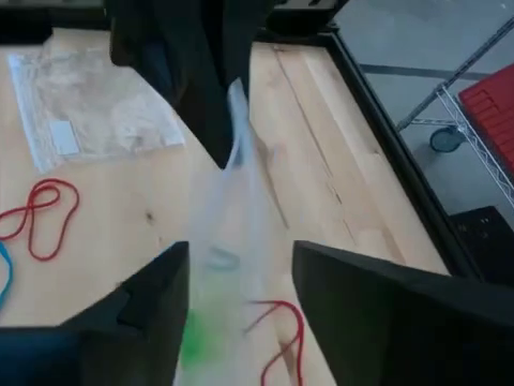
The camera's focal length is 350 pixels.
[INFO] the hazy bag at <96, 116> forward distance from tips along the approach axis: 11.2 inches
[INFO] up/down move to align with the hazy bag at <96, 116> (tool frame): Up by 0.2 inches
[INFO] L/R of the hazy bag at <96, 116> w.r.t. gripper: Left
